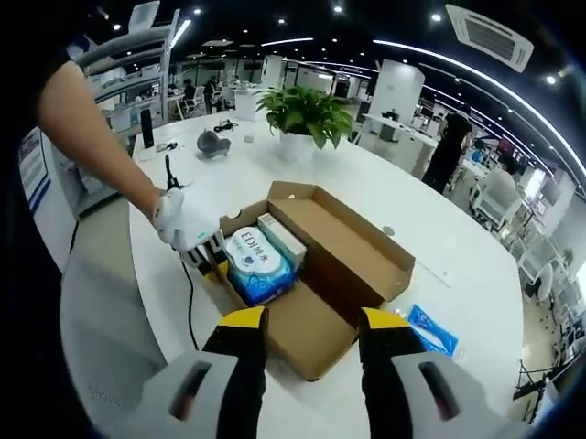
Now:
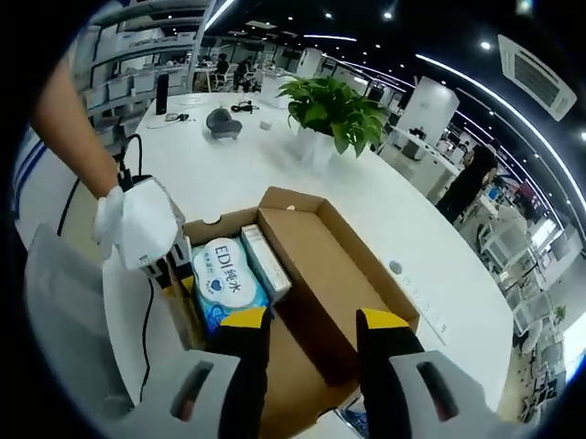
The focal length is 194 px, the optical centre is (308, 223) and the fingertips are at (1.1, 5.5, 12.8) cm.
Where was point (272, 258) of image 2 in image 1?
[287, 233]
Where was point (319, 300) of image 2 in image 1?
[334, 255]
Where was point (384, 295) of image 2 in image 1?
[383, 251]
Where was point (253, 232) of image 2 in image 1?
[267, 218]
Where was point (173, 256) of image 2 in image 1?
[211, 245]
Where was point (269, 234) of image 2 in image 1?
[281, 217]
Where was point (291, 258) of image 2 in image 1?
[303, 229]
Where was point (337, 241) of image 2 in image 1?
[334, 217]
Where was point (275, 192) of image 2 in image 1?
[278, 185]
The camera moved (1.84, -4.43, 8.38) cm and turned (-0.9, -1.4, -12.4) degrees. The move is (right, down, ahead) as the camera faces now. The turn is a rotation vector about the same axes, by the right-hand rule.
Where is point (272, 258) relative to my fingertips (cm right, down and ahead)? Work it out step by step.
Match in image 1: (287, 233)
Lens distortion: small
With the camera's turn undone = (287, 233) rotated by (0.9, 1.4, 12.4) degrees = (290, 226)
Parallax in y = 226 - 258 = -32 px
Pixels from centre = 226 - 223 = 3 px
Depth = (focal length * move down - pixels from centre * move ahead) / parallax = (194 * (-4.43) - 3 * 8.38) / (-32) = (-859.42 - 25.14) / (-32) = -884.56 / (-32) = 27.6 cm
Right of the camera = (x - centre x) * depth / focal length = (272 - 308) * 27.6 / 194 = -5.1 cm
Down from the camera = (y - centre y) * depth / focal length = (258 - 223) * 27.6 / 194 = 5.0 cm
From the fingertips = (right, down, depth) - fingertips = (-5.1, 5.0, 27.6) - (1.1, 5.5, 12.8) = (-6.2, -0.5, 14.8) cm
Would closing now pinch that exact spot? no
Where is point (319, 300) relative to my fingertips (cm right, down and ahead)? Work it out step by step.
Match in image 1: (334, 255)
Lens distortion: too large to triangulate
Depth by eye ≈ 21.7 cm
Right of the camera ≈ 1.3 cm
Down from the camera ≈ 9.2 cm
From the fingertips = (right, down, depth) - fingertips = (1.3, 9.2, 21.7) - (1.1, 5.5, 12.8) = (0.2, 3.7, 8.9) cm
Would closing now pinch that exact spot? no
